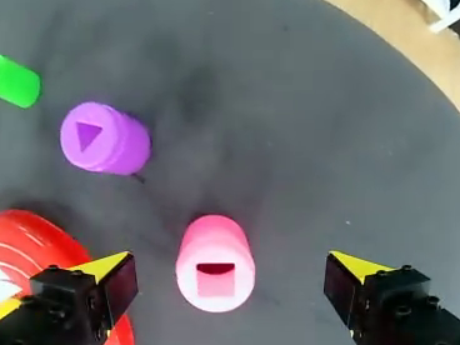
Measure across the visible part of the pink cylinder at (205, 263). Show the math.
Physical span ≈ 3.3 cm
Edge pixels: (176, 263), (254, 263)
Span in the image = 254 - 176 = 78 px
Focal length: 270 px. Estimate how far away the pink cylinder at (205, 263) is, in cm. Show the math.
Distance from the camera = focal length × physical span / span in the image = 270 × 3.3 / 78 = 11.4 cm
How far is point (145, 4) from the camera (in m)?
0.157
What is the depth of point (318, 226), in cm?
16.4
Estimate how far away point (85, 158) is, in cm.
10.4
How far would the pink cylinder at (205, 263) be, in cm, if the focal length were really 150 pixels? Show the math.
Distance from the camera = focal length × physical span / span in the image = 150 × 3.3 / 78 = 6.3 cm
